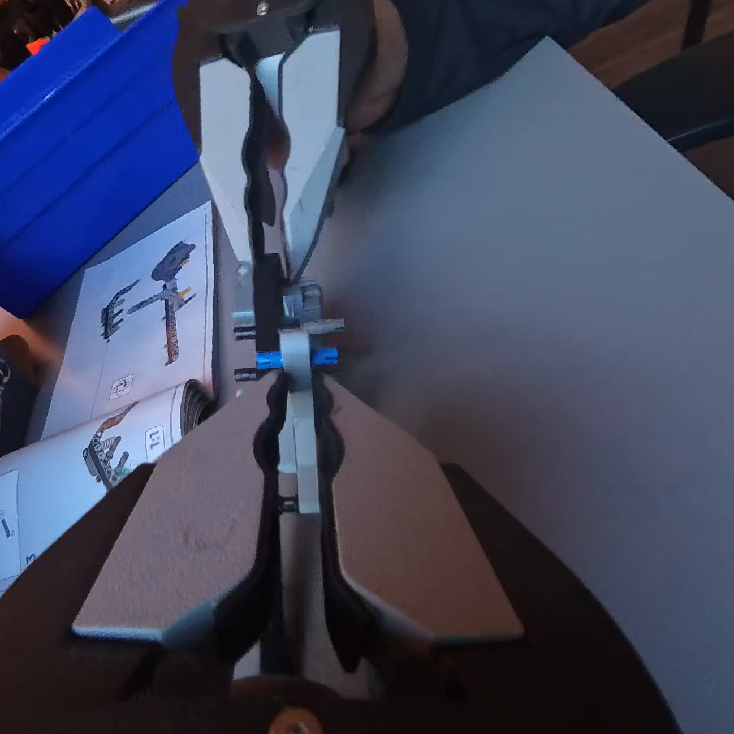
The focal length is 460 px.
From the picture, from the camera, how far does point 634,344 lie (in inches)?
7.33

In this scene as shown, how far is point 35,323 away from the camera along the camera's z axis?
0.351 m

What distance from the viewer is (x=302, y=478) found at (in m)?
0.151

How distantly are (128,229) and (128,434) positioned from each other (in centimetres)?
26.6

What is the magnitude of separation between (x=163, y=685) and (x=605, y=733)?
5.4 cm

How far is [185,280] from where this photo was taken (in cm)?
30.7

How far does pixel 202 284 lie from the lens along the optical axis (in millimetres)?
298

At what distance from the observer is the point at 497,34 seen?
321mm

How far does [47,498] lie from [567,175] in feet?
0.984

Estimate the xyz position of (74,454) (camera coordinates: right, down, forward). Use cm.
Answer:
(-14.3, 4.3, 20.0)

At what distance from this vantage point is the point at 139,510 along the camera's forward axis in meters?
0.075

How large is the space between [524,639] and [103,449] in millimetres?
198

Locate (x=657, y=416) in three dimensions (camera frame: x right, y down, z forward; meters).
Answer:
(0.095, 0.019, 0.167)

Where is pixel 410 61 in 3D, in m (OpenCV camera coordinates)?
(0.021, -0.175, 0.297)

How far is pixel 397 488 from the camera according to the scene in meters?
0.088

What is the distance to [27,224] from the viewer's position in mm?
337

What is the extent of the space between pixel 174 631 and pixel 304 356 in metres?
0.087
